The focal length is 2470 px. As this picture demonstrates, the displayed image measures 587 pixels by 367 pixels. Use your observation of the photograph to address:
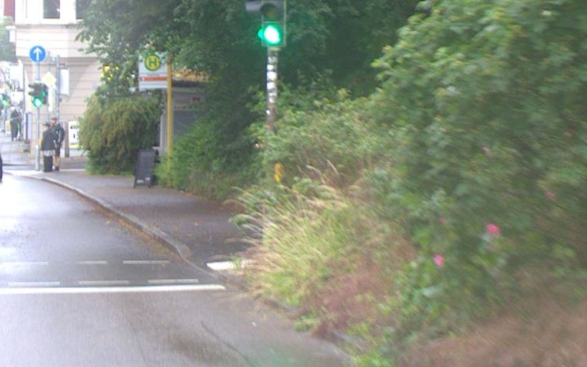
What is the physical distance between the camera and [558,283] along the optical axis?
41.6 ft

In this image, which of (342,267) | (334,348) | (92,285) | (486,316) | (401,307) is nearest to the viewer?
(486,316)

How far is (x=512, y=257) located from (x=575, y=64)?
2.92 metres

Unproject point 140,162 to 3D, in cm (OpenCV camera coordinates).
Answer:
(-484, -65, 7841)

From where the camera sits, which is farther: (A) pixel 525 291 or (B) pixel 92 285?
(B) pixel 92 285

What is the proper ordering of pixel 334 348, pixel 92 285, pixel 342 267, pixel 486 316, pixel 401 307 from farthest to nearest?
pixel 92 285, pixel 342 267, pixel 334 348, pixel 401 307, pixel 486 316

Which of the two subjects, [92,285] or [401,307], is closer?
[401,307]

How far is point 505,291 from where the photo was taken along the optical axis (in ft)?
42.0

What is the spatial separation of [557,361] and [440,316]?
1642 millimetres

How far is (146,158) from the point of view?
256 ft

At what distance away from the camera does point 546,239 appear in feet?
39.0

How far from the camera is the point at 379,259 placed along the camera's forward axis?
62.3 feet

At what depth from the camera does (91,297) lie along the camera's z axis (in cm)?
2374

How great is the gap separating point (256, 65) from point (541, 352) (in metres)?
33.6

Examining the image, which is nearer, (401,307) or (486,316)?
(486,316)

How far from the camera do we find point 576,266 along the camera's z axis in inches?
485

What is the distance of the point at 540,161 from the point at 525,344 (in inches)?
44.3

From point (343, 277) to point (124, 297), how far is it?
467 cm

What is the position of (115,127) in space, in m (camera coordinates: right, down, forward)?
(-5.67, -1.76, 78.51)

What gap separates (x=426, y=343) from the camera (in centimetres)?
1468

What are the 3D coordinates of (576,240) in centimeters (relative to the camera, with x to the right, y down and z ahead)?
(141, 28, 1245)

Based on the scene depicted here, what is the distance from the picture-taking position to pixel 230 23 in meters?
43.9

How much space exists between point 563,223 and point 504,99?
2.34 feet
